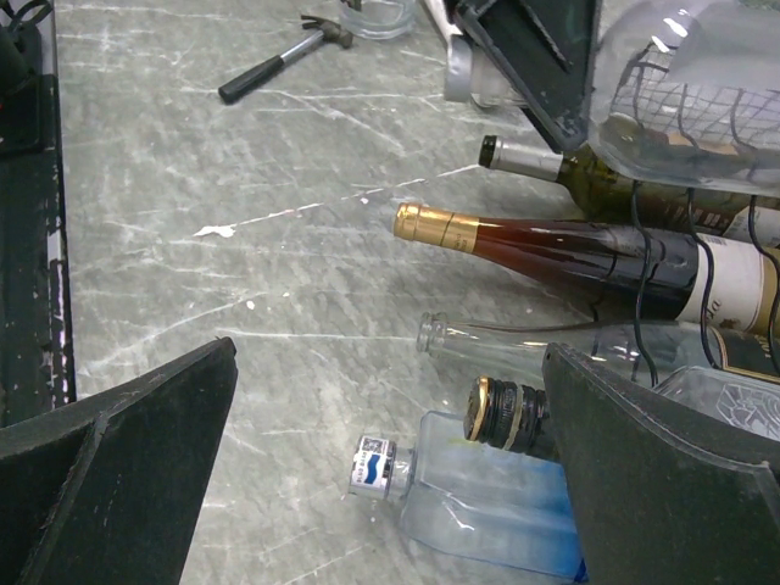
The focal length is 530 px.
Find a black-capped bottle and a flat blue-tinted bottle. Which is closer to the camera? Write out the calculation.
Black-capped bottle: pixel (507, 412), depth ~ 21.8 cm
Flat blue-tinted bottle: pixel (489, 500), depth ~ 27.8 cm
Depths: 21.8 < 27.8
Closer: black-capped bottle
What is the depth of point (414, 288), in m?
0.441
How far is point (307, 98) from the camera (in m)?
0.557
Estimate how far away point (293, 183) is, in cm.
49.4
